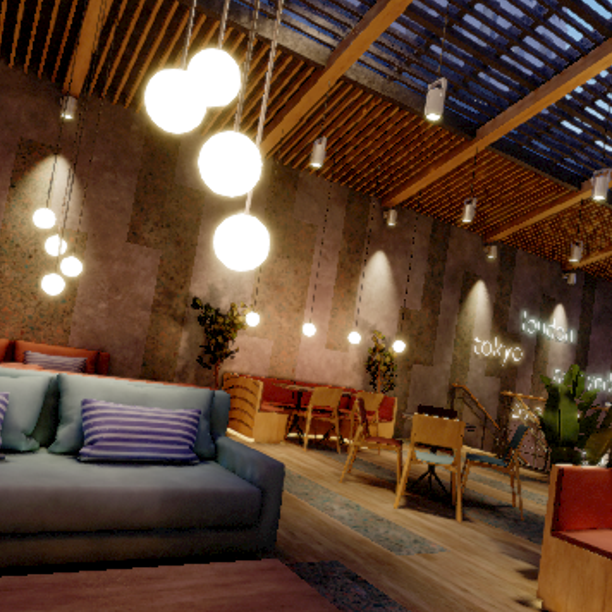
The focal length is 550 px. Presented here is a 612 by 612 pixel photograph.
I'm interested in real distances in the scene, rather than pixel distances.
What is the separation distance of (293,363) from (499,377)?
5036 mm

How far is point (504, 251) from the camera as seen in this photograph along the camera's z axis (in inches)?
458

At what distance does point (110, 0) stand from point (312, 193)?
4.16 m

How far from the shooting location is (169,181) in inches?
312

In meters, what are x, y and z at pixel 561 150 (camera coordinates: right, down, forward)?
(4.05, -2.46, 8.78)

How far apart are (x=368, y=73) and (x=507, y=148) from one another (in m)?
2.78

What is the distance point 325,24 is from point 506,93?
279 centimetres

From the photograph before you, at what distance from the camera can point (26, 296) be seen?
274 inches

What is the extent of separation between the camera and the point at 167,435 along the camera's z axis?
316 cm

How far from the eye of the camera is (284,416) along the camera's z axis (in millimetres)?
7471

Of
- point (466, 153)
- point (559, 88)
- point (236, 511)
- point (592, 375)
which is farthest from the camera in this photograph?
point (592, 375)

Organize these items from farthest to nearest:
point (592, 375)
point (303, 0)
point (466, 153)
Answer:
point (592, 375), point (466, 153), point (303, 0)

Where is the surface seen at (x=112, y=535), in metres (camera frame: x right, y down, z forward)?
(-0.92, 1.09, 2.59)

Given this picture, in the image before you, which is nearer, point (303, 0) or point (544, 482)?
point (303, 0)

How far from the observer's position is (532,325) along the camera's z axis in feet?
39.7

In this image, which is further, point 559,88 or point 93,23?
point 559,88

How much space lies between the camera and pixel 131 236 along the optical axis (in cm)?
763

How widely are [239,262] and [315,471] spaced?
4497 mm

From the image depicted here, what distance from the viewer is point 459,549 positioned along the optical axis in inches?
155

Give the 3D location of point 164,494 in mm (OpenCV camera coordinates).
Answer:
(-695, 923, 2676)

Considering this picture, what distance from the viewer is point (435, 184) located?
31.1 feet

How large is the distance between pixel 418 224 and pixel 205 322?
4.70 meters
